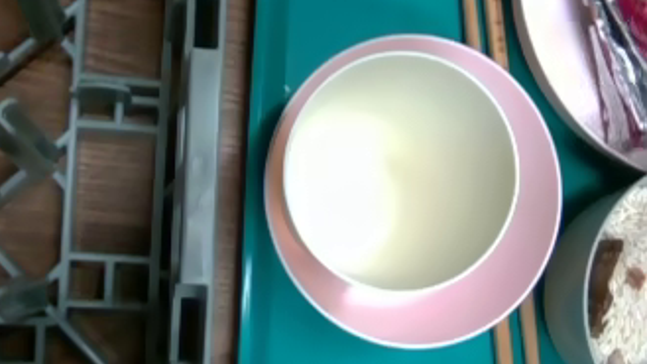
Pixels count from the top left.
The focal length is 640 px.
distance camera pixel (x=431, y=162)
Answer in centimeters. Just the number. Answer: 25.3
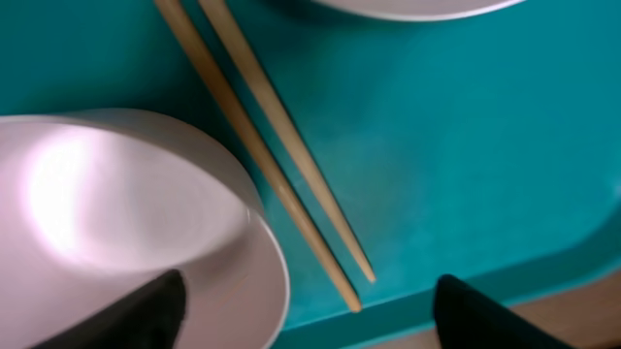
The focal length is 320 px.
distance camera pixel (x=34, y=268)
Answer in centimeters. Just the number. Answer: 13.2
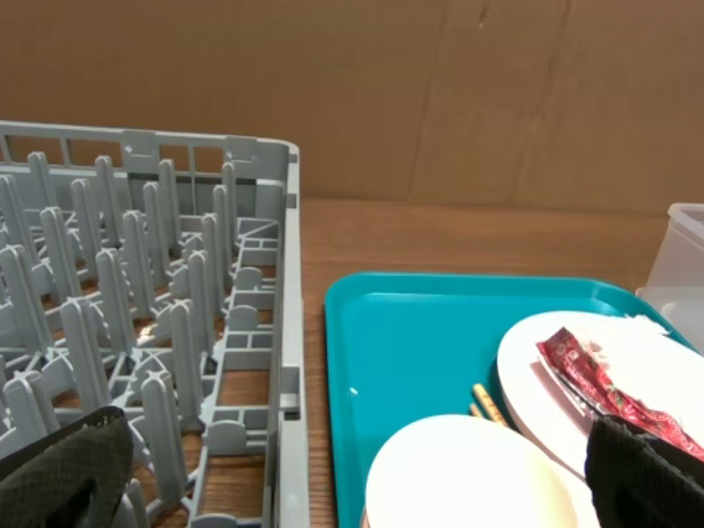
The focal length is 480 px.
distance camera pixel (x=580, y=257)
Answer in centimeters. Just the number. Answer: 54.1
